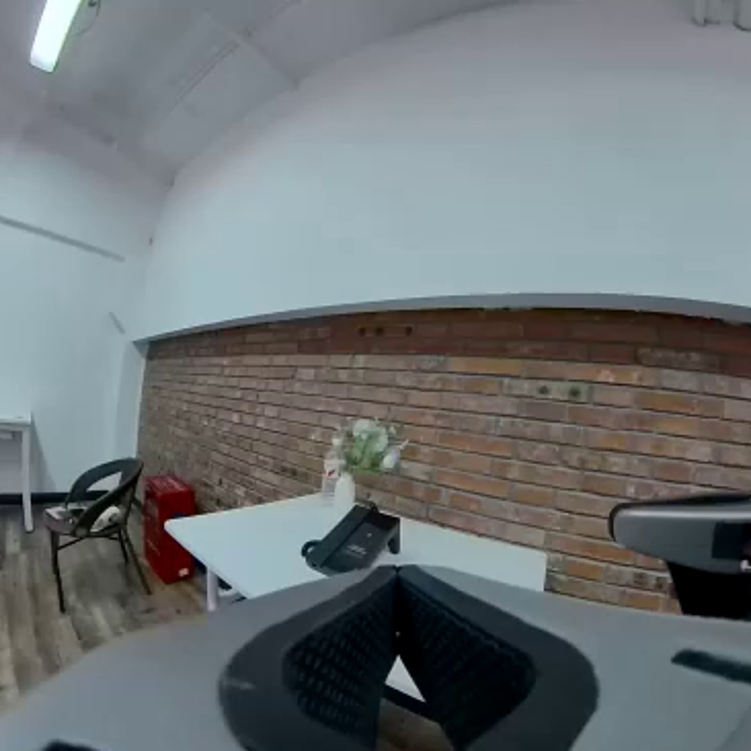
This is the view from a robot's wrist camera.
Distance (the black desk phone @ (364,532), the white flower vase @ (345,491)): 12.5 inches
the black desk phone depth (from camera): 25.2 inches
